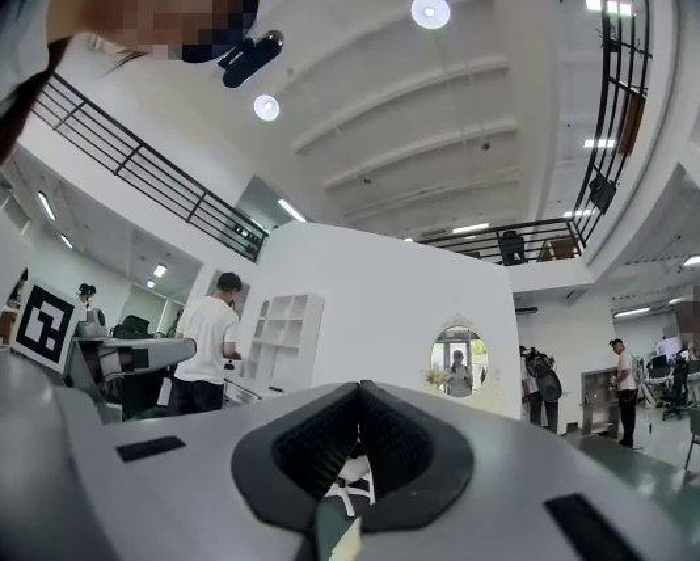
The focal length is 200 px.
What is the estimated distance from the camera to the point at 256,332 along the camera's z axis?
2.433 m

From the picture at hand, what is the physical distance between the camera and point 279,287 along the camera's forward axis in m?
2.929

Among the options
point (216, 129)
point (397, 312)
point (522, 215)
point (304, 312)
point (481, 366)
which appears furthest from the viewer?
point (522, 215)

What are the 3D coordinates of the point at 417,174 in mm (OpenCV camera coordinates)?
(1748, -2775, 4674)

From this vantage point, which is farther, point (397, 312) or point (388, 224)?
point (388, 224)

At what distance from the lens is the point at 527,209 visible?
3.908 metres

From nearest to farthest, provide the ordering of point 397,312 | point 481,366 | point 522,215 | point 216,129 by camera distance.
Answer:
point 481,366, point 397,312, point 216,129, point 522,215

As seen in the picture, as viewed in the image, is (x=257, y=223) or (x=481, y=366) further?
(x=257, y=223)

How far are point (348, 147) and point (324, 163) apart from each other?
0.819 m

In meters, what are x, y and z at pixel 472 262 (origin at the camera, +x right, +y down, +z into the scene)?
(1.090, -0.163, 1.585)

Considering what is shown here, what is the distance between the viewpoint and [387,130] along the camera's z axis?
3.889m

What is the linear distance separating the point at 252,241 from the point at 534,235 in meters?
5.366

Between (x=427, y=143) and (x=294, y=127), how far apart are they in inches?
124.06

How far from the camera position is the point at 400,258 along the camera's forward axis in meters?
2.001

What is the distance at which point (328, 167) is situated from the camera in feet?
16.493

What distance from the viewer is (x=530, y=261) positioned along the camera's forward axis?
2626mm

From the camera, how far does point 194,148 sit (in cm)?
286.9

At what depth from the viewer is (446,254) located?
1.751 metres

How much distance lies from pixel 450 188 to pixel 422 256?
4.074 meters

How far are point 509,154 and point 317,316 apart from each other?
216.24 inches

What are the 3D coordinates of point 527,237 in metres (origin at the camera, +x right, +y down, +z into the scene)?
(3.171, -0.788, 2.775)

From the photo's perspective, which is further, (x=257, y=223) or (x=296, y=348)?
(x=257, y=223)

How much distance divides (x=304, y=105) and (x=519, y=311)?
597.2 cm
